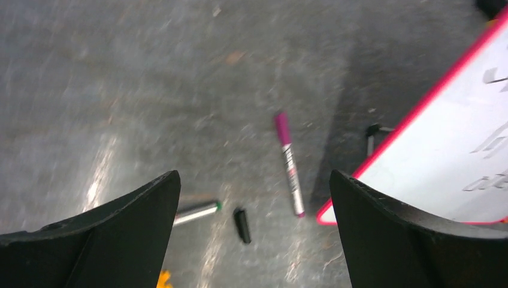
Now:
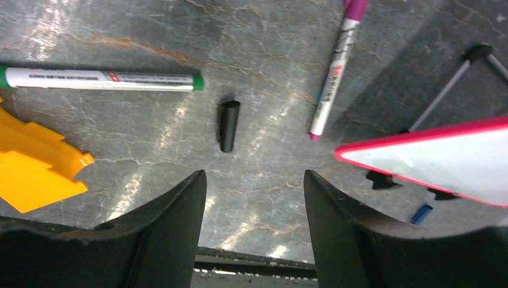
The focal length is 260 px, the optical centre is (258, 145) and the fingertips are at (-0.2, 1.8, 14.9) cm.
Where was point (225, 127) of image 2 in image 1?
[241, 228]
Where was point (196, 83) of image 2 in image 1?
[218, 205]
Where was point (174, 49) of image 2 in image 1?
[202, 192]
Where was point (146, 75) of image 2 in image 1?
[191, 211]
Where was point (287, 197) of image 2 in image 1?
[306, 270]
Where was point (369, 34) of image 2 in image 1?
[301, 147]
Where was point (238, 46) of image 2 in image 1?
[233, 179]
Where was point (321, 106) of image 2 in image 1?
[293, 195]
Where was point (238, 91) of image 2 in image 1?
[242, 203]
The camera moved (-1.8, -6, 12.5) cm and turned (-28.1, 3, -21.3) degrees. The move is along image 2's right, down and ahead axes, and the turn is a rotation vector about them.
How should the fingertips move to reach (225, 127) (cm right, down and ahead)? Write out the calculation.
In image 1: (241, 228)
Lens distortion: small
Corrected for the turn = (241, 228) rotated by (28.1, -3, 21.3) degrees = (223, 86)
Disparity in y = 86 − 127 = -41 px
Pixels from centre = 86 − 145 = -59 px
Depth = (focal length × move down − pixels from centre × move ahead) / disparity = (260 × (-6) − (-59) × 12.5) / (-41) = (-1560 − (-737.5)) / (-41) = -822.5 / (-41) = 20.1 cm
Right of the camera = (x − centre x) × depth / focal length = (225 − 258) × 20.1 / 260 = -2.6 cm
Down from the camera = (y − centre y) × depth / focal length = (127 − 145) × 20.1 / 260 = -1.4 cm
From the fingertips = (right, down, depth) − fingertips = (-2.6, -1.4, 20.1) − (-0.2, 1.8, 14.9) = (-2.4, -3.2, 5.2) cm
Would closing now pinch that exact spot? no
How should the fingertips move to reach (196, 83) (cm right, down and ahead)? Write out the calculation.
In image 1: (218, 205)
Lens distortion: small
Corrected for the turn = (218, 205) rotated by (28.1, -3, 21.3) degrees = (207, 55)
Disparity in y = 55 − 83 = -28 px
Pixels from centre = 55 − 145 = -90 px
Depth = (focal length × move down − pixels from centre × move ahead) / disparity = (260 × (-6) − (-90) × 12.5) / (-28) = (-1560 − (-1125)) / (-28) = -435 / (-28) = 15.5 cm
Right of the camera = (x − centre x) × depth / focal length = (196 − 258) × 15.5 / 260 = -3.7 cm
Down from the camera = (y − centre y) × depth / focal length = (83 − 145) × 15.5 / 260 = -3.7 cm
From the fingertips = (right, down, depth) − fingertips = (-3.7, -3.7, 15.5) − (-0.2, 1.8, 14.9) = (-3.5, -5.5, 0.6) cm
Would closing now pinch that exact spot? no
